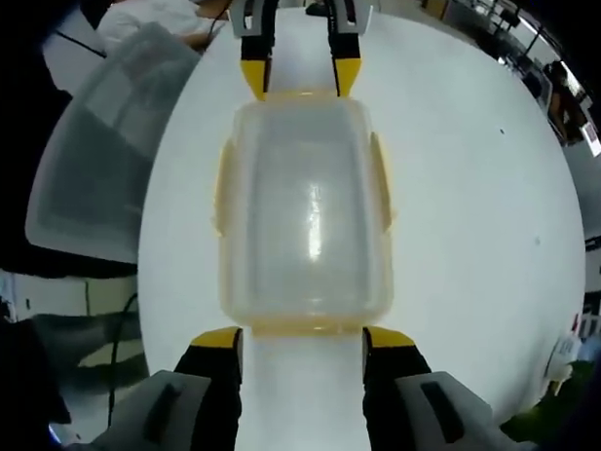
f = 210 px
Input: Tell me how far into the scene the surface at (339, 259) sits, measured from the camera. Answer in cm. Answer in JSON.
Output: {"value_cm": 18.2}
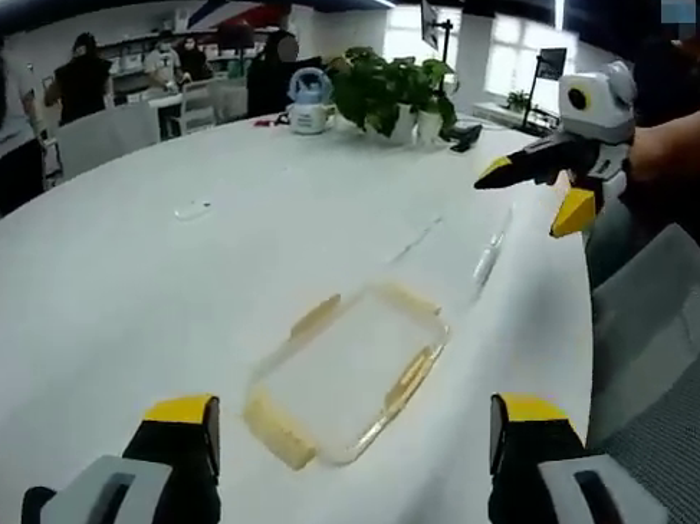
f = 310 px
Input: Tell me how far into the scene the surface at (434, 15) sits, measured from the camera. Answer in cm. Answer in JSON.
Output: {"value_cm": 175.5}
